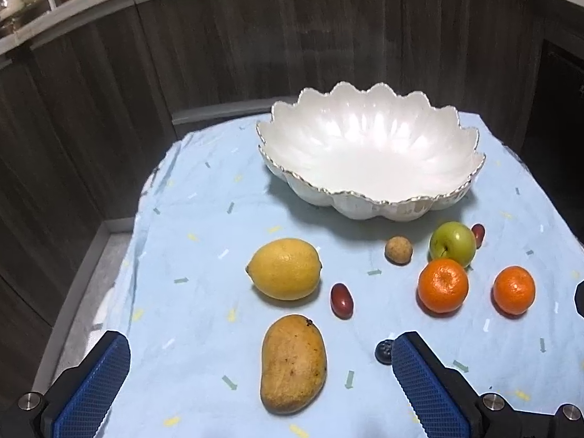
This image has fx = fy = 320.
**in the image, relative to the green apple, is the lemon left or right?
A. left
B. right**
A. left

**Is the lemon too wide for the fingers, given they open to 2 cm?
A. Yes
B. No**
A. Yes

